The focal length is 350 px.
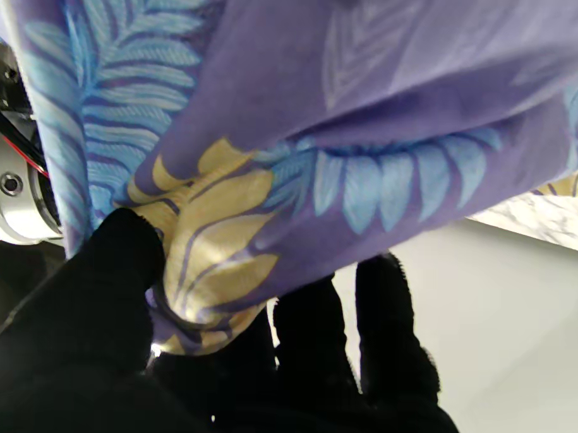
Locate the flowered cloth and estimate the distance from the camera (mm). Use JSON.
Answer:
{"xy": [243, 194], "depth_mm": 91}

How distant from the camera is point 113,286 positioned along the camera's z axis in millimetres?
69

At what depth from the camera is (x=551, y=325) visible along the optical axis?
422mm

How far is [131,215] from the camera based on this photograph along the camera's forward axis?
92 mm

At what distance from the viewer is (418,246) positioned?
1.880 feet

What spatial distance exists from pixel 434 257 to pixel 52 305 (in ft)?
1.818

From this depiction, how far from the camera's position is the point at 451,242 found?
0.544m

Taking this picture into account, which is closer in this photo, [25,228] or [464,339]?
[25,228]

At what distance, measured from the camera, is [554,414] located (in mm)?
381

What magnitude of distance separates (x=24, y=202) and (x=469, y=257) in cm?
52.8

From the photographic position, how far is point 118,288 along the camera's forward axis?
0.069 metres

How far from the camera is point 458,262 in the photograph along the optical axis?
0.522m

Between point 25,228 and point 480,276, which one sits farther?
point 480,276

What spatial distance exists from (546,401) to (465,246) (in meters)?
0.207

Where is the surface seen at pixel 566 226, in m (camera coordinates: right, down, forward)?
(0.271, 0.010, 0.372)

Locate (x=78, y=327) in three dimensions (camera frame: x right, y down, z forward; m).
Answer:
(-0.039, 0.020, 0.058)

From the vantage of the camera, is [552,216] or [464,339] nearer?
[552,216]

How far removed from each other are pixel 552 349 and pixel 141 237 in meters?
0.483
